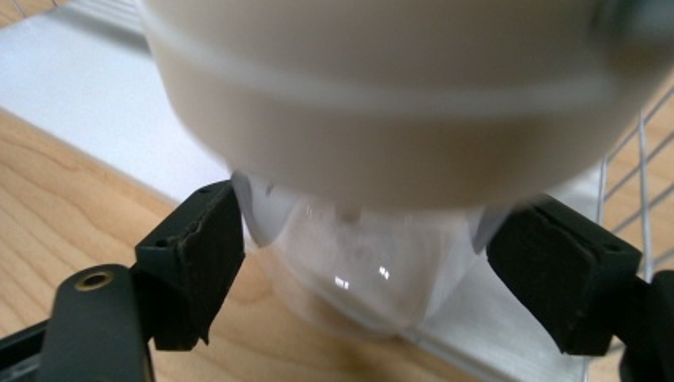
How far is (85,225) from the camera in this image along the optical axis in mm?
162

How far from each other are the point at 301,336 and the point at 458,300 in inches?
2.38

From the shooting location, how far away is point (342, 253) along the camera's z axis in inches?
4.80

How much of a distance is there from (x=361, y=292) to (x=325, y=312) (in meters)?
0.023

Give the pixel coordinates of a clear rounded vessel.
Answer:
[358,269]

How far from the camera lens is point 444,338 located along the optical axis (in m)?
0.118

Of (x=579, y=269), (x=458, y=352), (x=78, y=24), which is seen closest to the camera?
(x=579, y=269)

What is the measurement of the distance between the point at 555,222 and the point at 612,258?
0.014m

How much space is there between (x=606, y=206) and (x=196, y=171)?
203 millimetres

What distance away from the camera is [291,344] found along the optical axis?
0.427 ft

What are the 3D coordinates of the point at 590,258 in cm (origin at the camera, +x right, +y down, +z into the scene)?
(4.8, 1.3, 6.5)

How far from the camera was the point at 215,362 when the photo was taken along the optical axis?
0.126m

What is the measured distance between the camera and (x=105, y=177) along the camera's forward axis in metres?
0.181

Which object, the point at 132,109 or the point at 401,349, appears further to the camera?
the point at 132,109

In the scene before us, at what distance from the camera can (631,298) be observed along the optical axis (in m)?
0.065

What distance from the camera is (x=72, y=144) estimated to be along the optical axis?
175 millimetres

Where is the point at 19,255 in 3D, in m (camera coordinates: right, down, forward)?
(-0.141, 0.029, 0.153)

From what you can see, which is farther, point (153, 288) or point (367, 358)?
point (367, 358)
